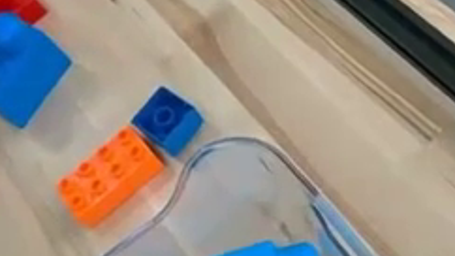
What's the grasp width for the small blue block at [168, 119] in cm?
Around 3.7 cm across.
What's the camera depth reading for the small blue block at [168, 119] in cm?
Maybe 39.8 cm.
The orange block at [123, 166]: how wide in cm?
Roughly 3.6 cm.
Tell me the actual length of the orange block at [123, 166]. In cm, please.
Roughly 6.4 cm.
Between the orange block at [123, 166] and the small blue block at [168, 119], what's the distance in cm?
approx 4.2 cm
